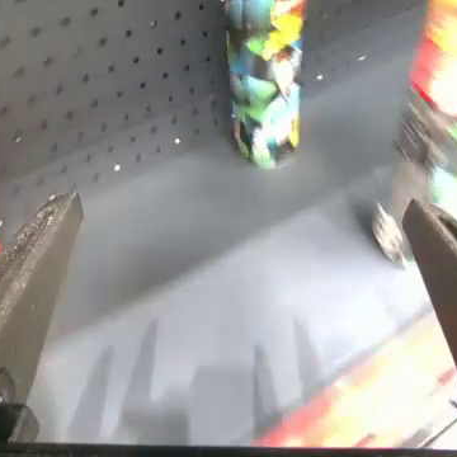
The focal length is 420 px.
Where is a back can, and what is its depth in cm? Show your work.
Location: (262, 76)
Opposite edges: (230, 84), (298, 84)
Size in the image = 298 - 230 = 68 px
Actual size ≈ 6.3 cm
Depth = focal length · actual size / size in the image = 420 · 6.3 / 68 = 38.9 cm
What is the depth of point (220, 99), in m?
0.45
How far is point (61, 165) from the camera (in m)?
0.40
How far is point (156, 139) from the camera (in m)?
0.44
